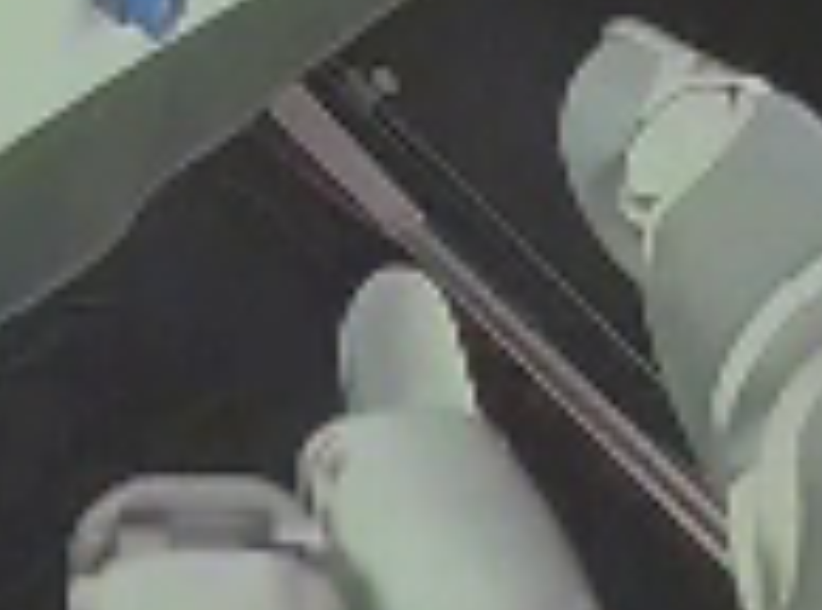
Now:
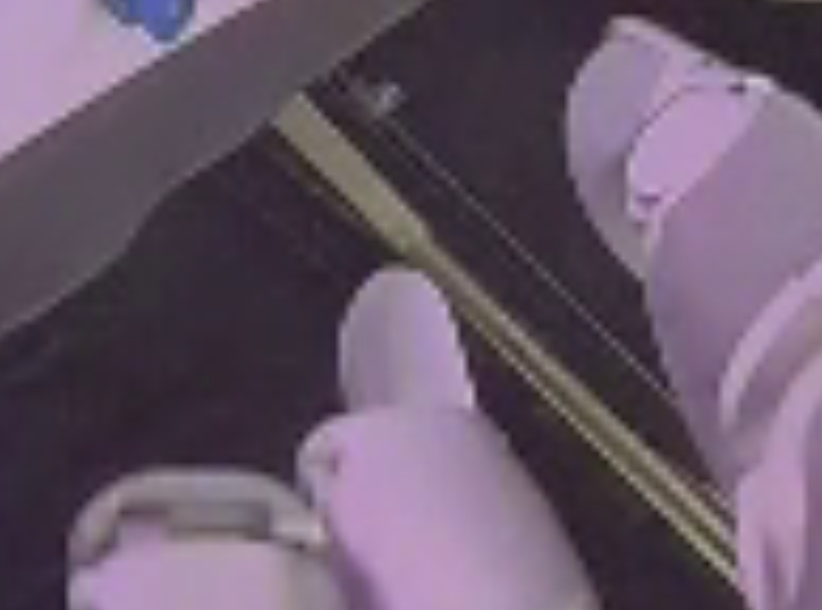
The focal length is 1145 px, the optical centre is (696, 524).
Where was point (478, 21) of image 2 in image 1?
[471, 16]
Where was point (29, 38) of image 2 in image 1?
[27, 35]
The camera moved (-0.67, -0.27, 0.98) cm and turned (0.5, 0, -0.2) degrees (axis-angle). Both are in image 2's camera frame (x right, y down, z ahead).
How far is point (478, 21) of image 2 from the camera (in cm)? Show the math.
In image 1: (471, 16)
Lens distortion: too large to triangulate
Estimated depth: about 111.5 cm
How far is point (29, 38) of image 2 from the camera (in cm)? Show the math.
In image 1: (27, 35)
Lens distortion: too large to triangulate
Estimated depth: about 24.1 cm
